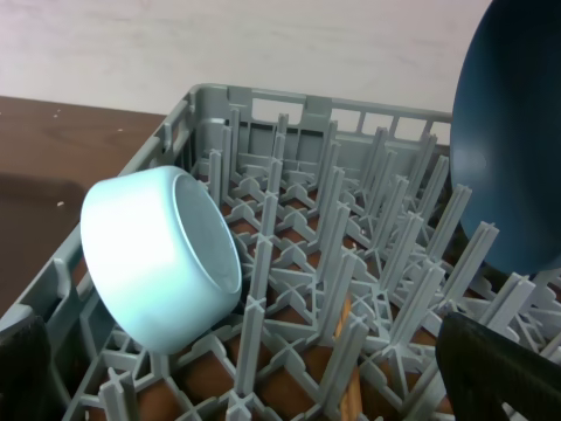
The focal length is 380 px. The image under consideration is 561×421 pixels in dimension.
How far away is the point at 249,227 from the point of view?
378 millimetres

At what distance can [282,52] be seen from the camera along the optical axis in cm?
54.8

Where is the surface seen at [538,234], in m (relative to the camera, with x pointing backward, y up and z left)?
(-0.284, -0.017, -0.181)

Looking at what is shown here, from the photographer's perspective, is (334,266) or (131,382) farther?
(334,266)

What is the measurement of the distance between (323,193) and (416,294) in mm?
196

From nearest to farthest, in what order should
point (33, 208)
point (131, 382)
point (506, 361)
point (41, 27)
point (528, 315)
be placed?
point (506, 361) → point (131, 382) → point (528, 315) → point (33, 208) → point (41, 27)

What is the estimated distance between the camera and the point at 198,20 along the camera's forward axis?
1.724 ft

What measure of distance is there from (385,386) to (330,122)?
0.278m

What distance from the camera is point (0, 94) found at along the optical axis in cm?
58.6

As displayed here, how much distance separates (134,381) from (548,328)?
0.316 meters

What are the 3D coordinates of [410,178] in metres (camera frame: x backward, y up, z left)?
(-0.461, 0.038, -0.151)

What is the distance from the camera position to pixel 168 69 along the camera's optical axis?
1.847 feet

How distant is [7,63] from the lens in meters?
0.560

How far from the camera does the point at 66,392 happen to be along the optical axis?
20.6cm

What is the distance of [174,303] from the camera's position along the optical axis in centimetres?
19.2

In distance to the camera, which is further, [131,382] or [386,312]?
[386,312]

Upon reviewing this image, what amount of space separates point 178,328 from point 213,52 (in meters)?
0.459
